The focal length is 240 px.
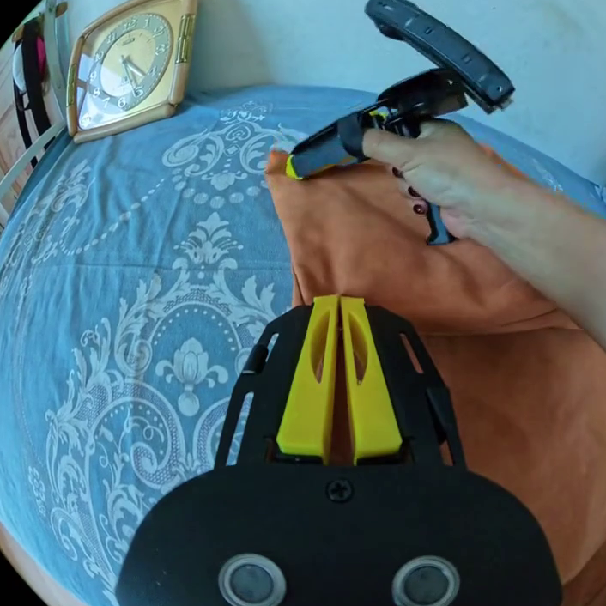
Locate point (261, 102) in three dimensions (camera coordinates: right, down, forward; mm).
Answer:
(-121, -492, 477)

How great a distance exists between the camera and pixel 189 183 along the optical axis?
33.9 cm

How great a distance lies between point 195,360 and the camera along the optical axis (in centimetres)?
22.2

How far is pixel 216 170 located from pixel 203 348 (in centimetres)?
28.9

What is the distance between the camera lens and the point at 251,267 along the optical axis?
0.882 feet

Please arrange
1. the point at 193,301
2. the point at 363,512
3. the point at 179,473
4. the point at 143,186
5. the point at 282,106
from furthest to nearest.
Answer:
the point at 282,106
the point at 143,186
the point at 193,301
the point at 179,473
the point at 363,512

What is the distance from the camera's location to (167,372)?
0.216 metres

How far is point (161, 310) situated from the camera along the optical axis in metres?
0.245

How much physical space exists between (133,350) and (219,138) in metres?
0.408

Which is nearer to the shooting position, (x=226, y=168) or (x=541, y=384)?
(x=541, y=384)

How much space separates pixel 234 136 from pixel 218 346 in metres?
0.404

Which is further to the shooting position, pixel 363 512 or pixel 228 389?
pixel 228 389

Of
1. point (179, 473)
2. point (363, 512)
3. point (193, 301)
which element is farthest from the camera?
point (193, 301)

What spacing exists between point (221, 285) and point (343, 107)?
52.9 cm

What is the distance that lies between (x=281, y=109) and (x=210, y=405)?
0.592 m

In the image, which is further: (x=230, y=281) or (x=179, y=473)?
(x=230, y=281)

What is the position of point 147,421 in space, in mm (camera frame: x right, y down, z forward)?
(-155, 112, 193)

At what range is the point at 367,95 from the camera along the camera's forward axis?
0.519m

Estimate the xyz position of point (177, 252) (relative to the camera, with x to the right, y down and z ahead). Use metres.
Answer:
(-0.158, -0.062, 0.279)

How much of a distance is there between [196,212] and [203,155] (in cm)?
15.8

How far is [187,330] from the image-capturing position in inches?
9.29

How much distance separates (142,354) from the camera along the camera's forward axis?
0.731 feet

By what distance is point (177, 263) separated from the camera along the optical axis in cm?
27.2
